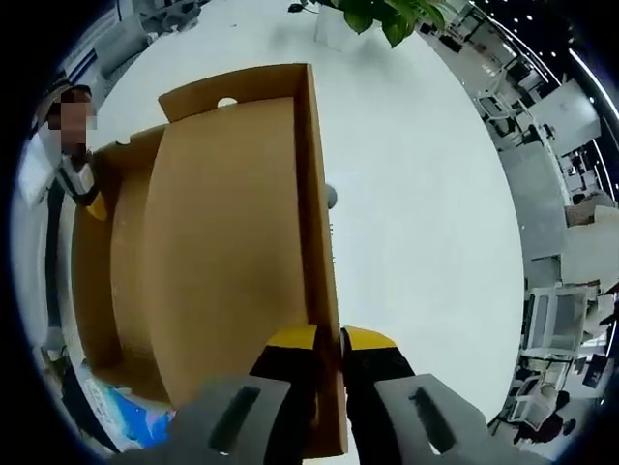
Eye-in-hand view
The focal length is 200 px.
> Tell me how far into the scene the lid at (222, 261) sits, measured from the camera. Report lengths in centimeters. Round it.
~13 cm.
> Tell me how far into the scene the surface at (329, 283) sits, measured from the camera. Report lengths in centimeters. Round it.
~10 cm.
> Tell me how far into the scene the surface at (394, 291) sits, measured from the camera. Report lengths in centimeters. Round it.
~27 cm.
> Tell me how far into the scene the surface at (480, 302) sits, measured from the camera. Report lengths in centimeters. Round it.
~30 cm.
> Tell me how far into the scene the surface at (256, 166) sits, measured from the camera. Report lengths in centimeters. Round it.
~14 cm.
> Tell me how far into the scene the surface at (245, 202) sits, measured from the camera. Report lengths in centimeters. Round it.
~14 cm.
